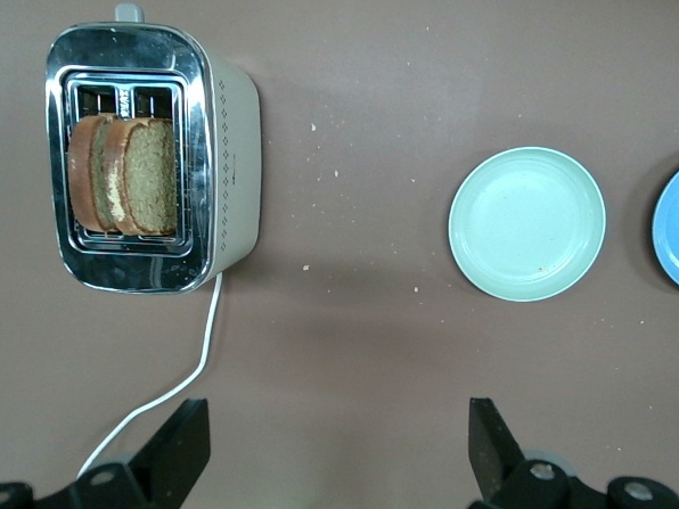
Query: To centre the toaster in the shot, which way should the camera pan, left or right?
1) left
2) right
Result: 1
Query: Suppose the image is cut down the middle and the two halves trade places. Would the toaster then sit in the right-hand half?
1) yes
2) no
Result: 1
